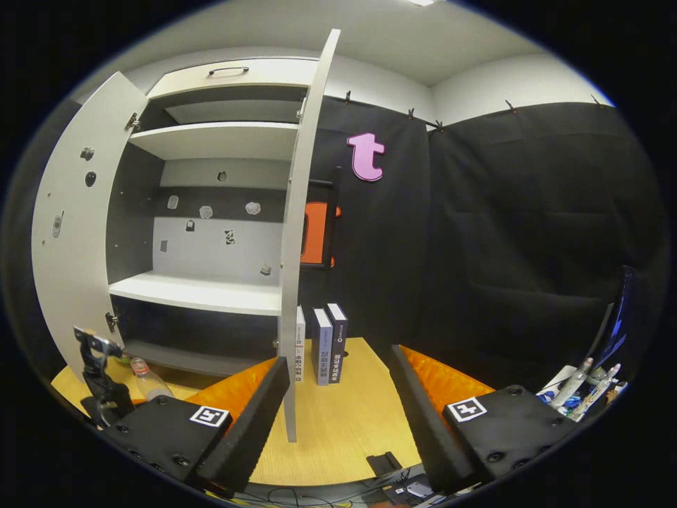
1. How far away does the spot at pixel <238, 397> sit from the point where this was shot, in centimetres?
8.2 cm
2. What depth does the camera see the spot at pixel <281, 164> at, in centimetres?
68.0 cm
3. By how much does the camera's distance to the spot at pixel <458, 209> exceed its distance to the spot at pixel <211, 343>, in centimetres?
38.4 cm
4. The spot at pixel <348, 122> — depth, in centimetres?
91.5 cm
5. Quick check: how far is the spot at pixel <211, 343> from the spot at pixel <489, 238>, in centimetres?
111.0 cm
